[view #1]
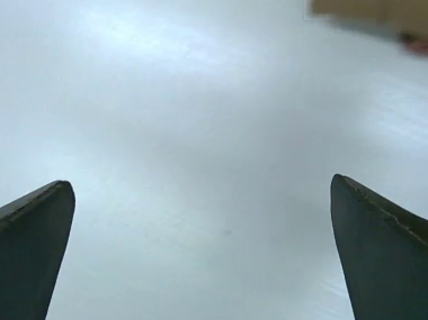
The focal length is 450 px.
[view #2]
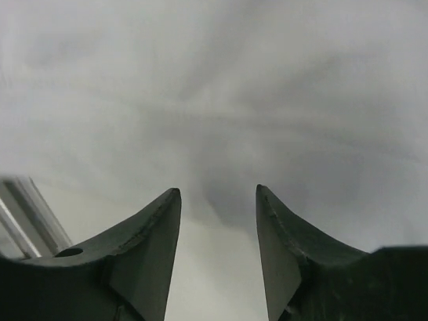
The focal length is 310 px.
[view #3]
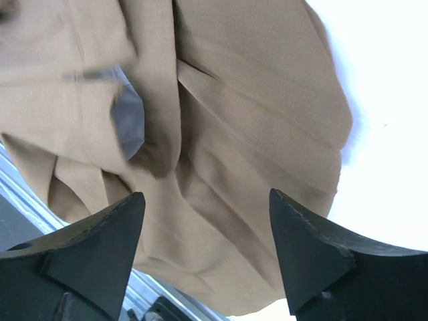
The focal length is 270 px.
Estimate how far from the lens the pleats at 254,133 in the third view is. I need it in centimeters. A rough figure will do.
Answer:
roughly 18 centimetres
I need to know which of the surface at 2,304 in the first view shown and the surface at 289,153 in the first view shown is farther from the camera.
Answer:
the surface at 289,153 in the first view shown
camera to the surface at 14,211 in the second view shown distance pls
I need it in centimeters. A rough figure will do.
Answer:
roughly 24 centimetres
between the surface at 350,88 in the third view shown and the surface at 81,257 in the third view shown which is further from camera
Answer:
the surface at 350,88 in the third view shown
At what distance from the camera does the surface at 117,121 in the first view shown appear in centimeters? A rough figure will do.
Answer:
roughly 33 centimetres
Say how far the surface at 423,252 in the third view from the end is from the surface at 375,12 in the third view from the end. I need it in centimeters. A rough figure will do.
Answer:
roughly 21 centimetres
